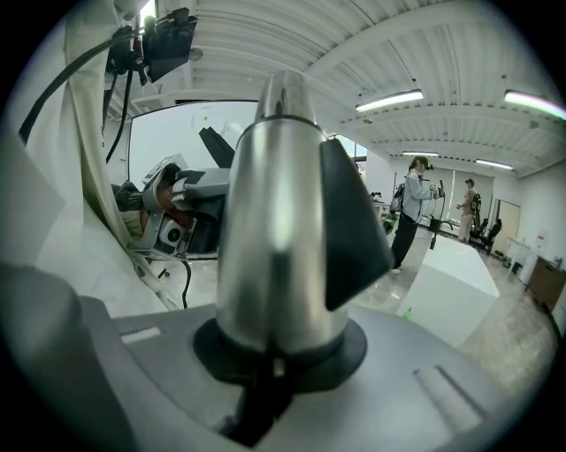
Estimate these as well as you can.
The shiny wand tube @ [274, 229] and pixel [340, 130] sit about 438.7 cm from each other.
The distance between the camera and the shiny wand tube @ [274, 229] comes out to 5.4 cm.
Seen from the camera, pixel [290, 154] lies at a depth of 5.8 cm.
Pixel [203, 137] and pixel [322, 329] sit about 31.1 cm from each other.
Checking pixel [203, 137] against pixel [246, 206], the farther from the camera turns out to be pixel [203, 137].
The estimated depth of pixel [340, 130] from the camera is 311.8 cm.
